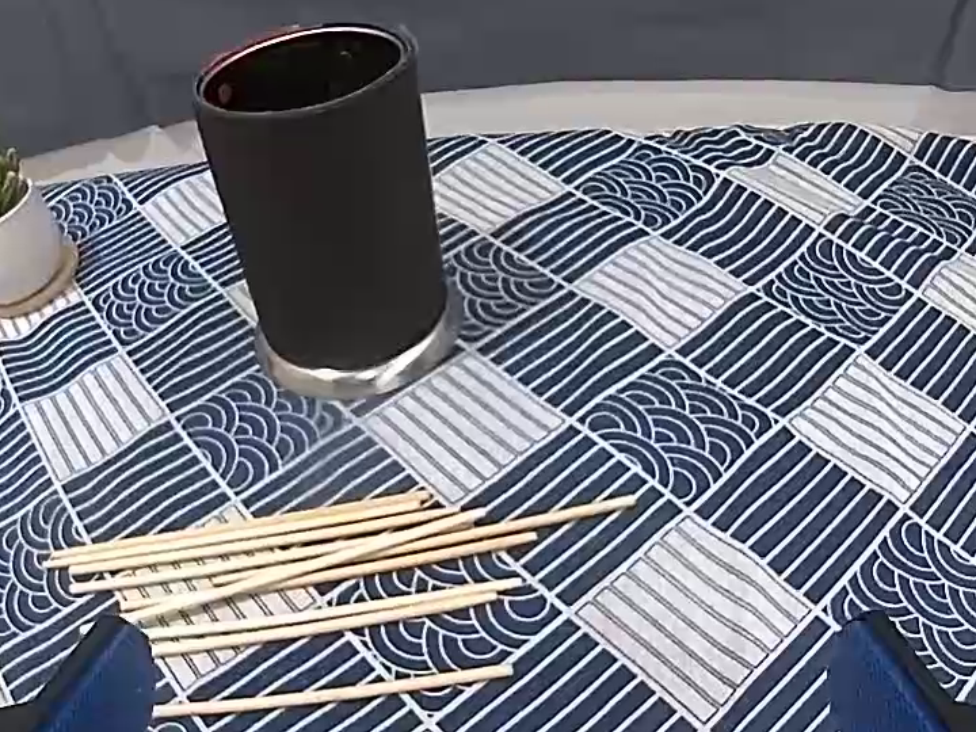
Input: Quick check: width of the black cylindrical holder in metres? Roughly is fine. Tell me briefly.
Output: 0.10 m wide.
Input: Compute the depth of the black cylindrical holder in camera coordinates. In metres, please. Roughly is fine. Tell me briefly.
Output: 0.33 m or so.
Input: Actual length of the black cylindrical holder, please. In metres, please. Roughly is fine. Tell me briefly.
Output: 0.20 m or so.
